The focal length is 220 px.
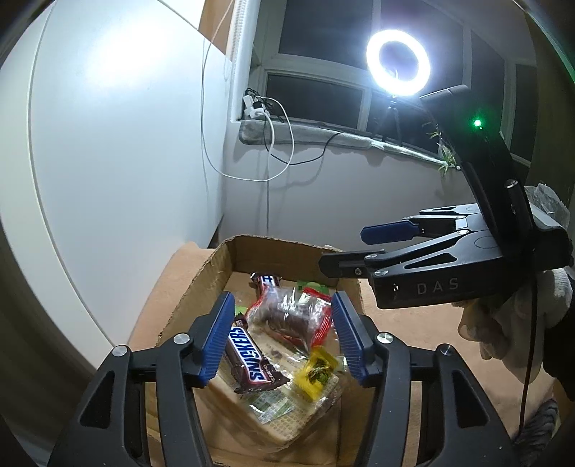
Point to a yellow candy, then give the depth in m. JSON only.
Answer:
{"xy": [316, 374], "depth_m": 0.147}

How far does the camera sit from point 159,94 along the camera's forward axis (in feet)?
0.684

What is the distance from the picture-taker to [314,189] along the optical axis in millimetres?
716

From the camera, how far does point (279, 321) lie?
195mm

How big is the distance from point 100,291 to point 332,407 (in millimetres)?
246

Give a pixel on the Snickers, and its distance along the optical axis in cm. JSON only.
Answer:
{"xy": [252, 363], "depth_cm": 14.0}

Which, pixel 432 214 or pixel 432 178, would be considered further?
pixel 432 178

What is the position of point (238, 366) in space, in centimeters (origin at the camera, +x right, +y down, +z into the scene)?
(-3.1, 9.0, 13.5)

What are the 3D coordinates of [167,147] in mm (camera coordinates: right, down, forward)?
(-168, -133, 273)

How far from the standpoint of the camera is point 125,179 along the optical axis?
0.188m

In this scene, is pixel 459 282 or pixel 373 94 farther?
pixel 373 94

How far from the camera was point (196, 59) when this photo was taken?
274 millimetres

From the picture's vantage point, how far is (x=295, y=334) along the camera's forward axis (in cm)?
19.0

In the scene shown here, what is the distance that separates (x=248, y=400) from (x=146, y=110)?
0.311 m

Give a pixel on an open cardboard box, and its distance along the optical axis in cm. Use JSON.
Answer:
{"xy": [223, 273], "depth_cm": 27.5}

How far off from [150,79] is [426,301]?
0.324m

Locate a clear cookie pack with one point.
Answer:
[291,316]

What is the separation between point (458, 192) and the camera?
27.81 inches

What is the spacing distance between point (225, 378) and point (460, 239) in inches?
7.03

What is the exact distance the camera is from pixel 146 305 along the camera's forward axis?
9.67 inches

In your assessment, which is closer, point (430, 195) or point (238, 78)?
point (238, 78)
